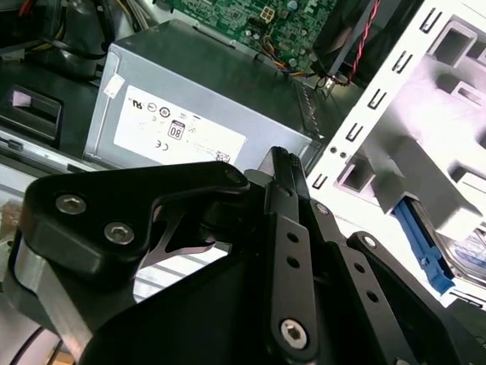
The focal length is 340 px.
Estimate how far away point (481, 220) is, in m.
0.260
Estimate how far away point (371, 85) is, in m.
0.180
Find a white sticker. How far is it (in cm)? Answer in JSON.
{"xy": [159, 131], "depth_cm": 21.5}
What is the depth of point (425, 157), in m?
0.332
